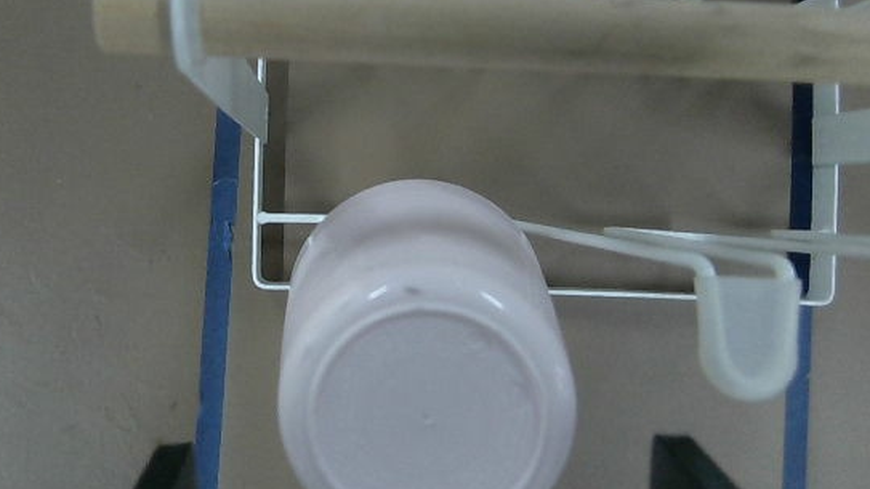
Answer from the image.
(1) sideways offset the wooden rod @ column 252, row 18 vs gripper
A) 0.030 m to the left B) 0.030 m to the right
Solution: A
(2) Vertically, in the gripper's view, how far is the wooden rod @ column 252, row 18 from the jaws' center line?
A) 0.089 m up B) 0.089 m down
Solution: A
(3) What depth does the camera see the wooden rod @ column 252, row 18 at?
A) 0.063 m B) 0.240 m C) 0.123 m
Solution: C
